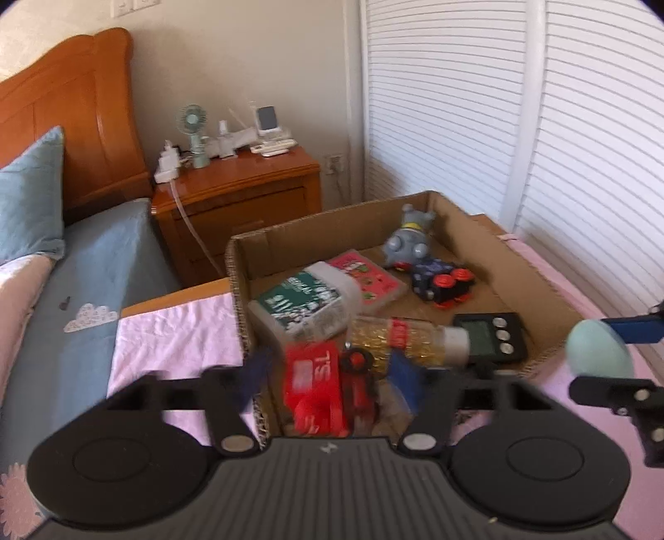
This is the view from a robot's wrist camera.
* **point (421, 77) camera depth:** 74.6 centimeters.
* **point (391, 257) depth from viewpoint:** 33.2 centimeters.
* **sensor-to-point (137, 53) distance:** 68.5 centimeters.
* **measured depth of point (215, 182):** 77.2 centimeters.
* **distance camera to point (260, 94):** 97.0 centimeters.
